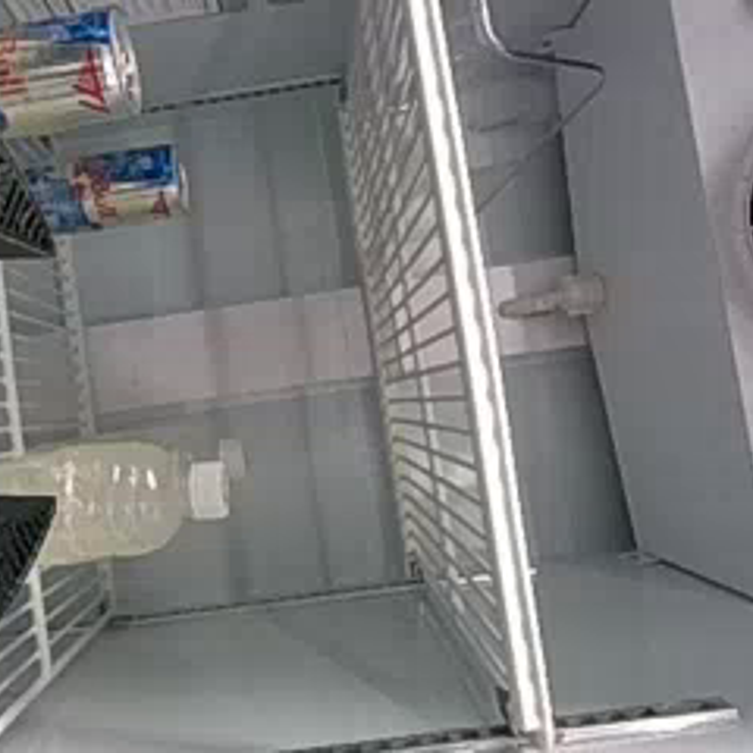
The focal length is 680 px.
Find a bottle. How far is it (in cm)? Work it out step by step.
Location: (130, 487)
Edges: (80, 443), (94, 558)
Size in the image = sqrt((94 - 80)^2 + (558 - 443)^2) = 116 px
Real size: about 6.0 cm
Distance = focal length * real size / size in the image = 680 * 6.0 / 116 = 35.2 cm
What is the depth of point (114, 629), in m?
0.592
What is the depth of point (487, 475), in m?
0.288
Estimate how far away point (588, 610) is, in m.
0.478
